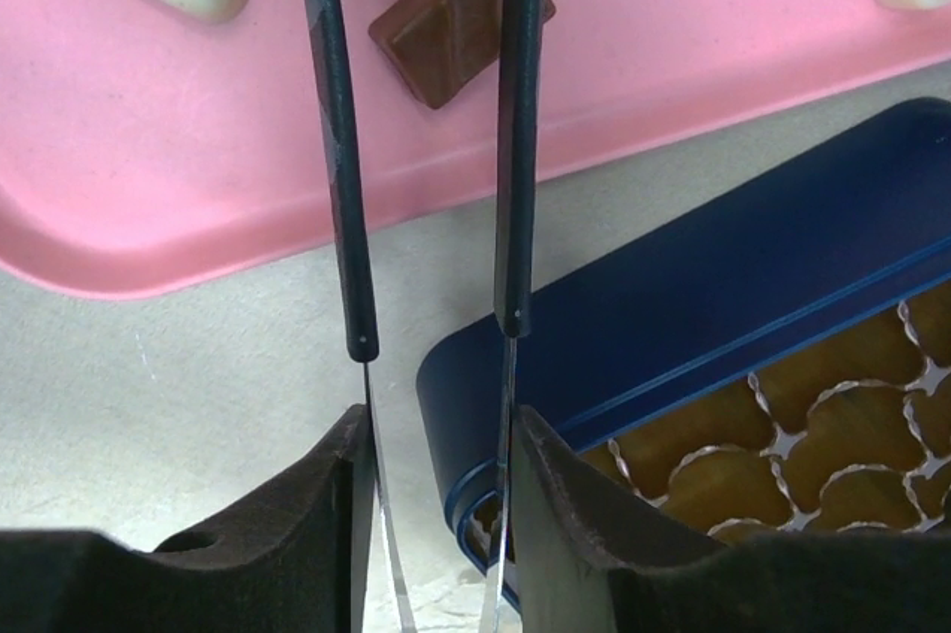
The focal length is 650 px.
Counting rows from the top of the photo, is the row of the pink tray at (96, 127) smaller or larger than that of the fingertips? smaller
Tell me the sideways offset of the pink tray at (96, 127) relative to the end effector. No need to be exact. left: 3 inches
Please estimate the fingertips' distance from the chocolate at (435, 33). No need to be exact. 3 inches
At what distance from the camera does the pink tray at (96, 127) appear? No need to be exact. 6 inches
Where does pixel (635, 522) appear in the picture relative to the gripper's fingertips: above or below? below
